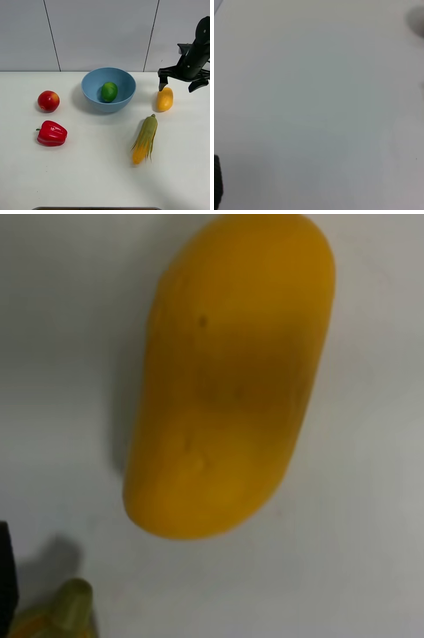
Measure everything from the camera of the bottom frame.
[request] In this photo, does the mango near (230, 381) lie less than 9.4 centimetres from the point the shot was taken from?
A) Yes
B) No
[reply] B) No
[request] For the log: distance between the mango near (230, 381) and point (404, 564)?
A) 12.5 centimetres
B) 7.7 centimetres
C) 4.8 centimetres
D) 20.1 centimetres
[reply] A) 12.5 centimetres
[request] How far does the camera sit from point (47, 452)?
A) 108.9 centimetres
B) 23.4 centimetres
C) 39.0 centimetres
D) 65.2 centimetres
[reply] B) 23.4 centimetres
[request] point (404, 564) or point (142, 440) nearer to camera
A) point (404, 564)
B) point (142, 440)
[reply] B) point (142, 440)
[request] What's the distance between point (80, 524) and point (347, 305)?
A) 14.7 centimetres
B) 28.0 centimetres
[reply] A) 14.7 centimetres
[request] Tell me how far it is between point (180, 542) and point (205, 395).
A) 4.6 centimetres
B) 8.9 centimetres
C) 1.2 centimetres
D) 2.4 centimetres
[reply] B) 8.9 centimetres
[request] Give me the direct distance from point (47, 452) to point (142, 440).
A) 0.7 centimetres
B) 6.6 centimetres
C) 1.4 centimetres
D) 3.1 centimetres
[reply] B) 6.6 centimetres
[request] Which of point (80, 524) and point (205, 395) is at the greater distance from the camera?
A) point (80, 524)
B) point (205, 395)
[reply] A) point (80, 524)
